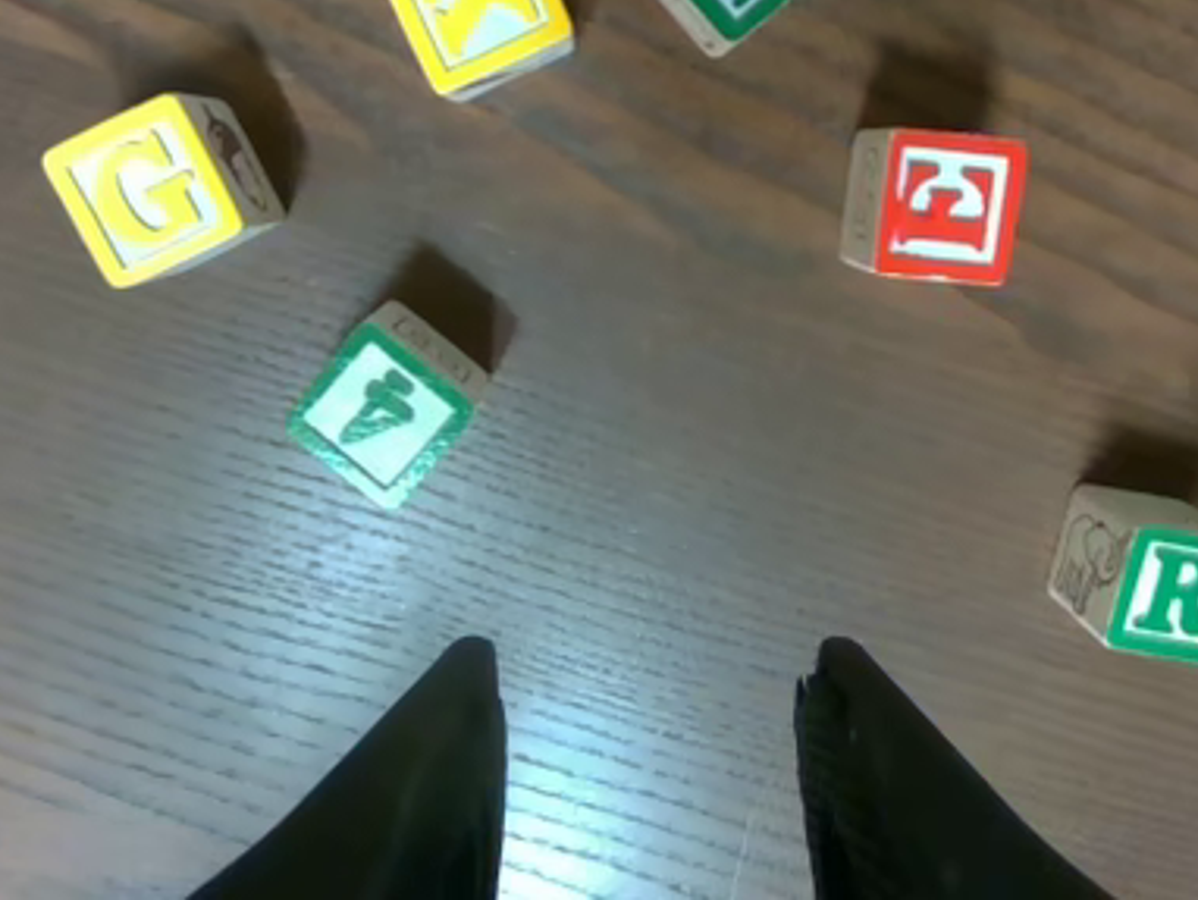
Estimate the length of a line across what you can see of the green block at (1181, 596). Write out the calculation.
Real span ≈ 2.9 cm
Opposite edges: (1167, 655), (1197, 534)
Span in pixels = sqrt((1197 - 1167)^2 + (655 - 534)^2) = 125 px
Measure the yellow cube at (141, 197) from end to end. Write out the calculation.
Real span ≈ 3.6 cm
Opposite edges: (81, 228), (246, 145)
Span in pixels = sqrt((246 - 81)^2 + (228 - 145)^2) = 185 px
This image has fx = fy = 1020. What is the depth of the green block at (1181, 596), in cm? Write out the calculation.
Distance from the camera = focal length * real span / span in pixels = 1020 * 2.9 / 125 = 23.7 cm
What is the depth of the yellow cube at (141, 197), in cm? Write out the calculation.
Distance from the camera = focal length * real span / span in pixels = 1020 * 3.6 / 185 = 19.8 cm
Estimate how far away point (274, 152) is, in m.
0.229
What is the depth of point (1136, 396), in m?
0.251
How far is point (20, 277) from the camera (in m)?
0.230
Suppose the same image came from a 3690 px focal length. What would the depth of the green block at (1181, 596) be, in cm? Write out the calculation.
Distance from the camera = focal length * real span / span in pixels = 3690 * 2.9 / 125 = 85.6 cm
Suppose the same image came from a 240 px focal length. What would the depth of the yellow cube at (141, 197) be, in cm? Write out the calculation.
Distance from the camera = focal length * real span / span in pixels = 240 * 3.6 / 185 = 4.7 cm
